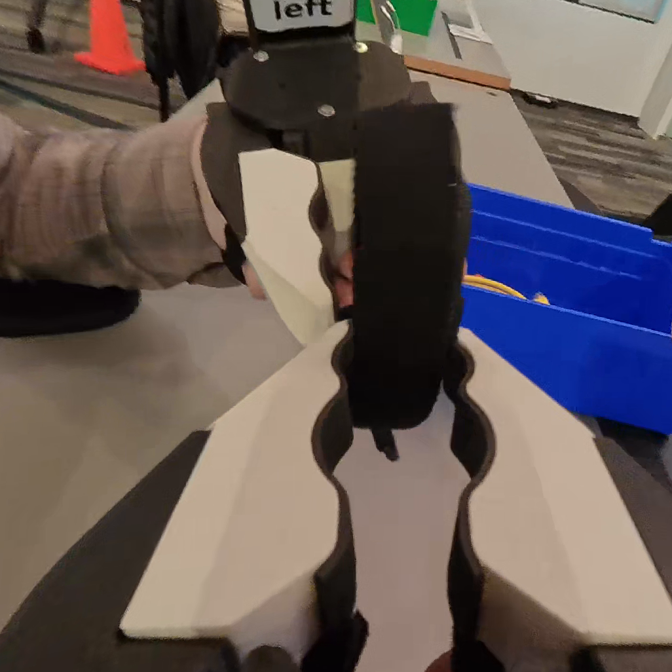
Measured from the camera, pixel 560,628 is 0.058m away.
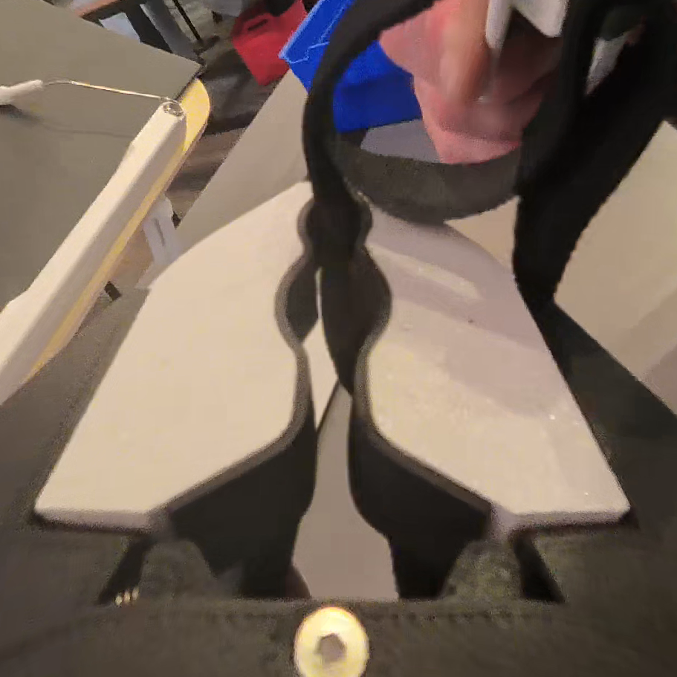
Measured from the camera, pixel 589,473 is 0.071m away.
